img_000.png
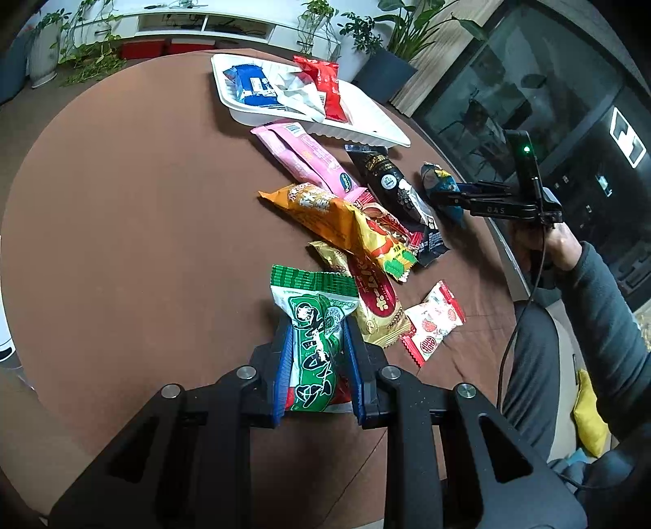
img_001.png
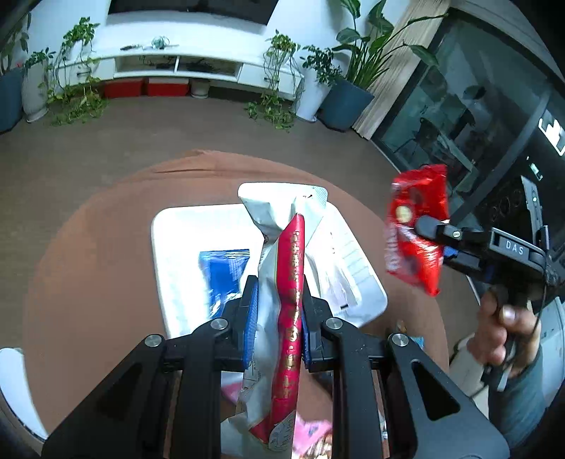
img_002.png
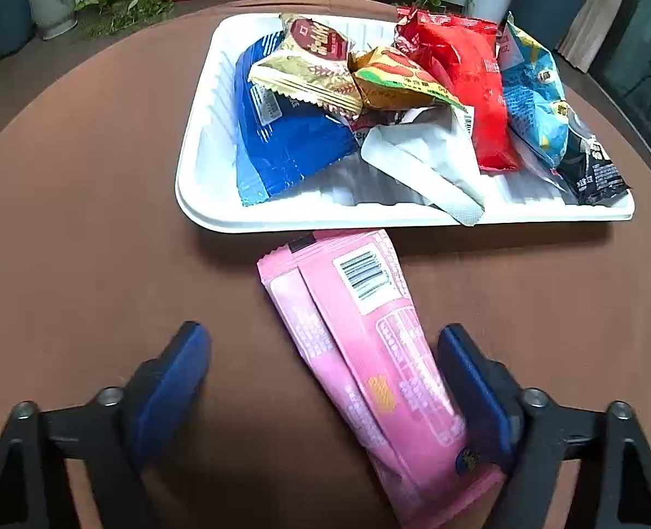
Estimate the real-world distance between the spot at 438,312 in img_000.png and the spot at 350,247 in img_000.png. Somewhere around 9.6 centimeters.
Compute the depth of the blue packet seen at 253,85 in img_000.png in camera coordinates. Around 23.5 centimeters.
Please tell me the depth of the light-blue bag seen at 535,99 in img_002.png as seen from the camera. I'd say 16.2 centimeters.
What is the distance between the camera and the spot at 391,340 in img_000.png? That's 17.0 centimeters.
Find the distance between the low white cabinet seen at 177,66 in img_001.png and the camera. About 120.4 centimeters.
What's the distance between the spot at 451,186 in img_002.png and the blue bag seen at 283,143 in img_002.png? I get 8.2 centimeters.
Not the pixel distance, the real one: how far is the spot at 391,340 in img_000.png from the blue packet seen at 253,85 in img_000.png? About 29.6 centimeters, straight-line.
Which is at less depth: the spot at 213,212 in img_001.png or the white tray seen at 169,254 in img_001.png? the white tray seen at 169,254 in img_001.png
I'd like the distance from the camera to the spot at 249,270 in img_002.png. About 16.2 centimeters.
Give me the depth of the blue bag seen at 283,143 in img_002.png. Its depth is about 15.7 centimeters.
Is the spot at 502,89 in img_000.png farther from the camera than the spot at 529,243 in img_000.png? yes
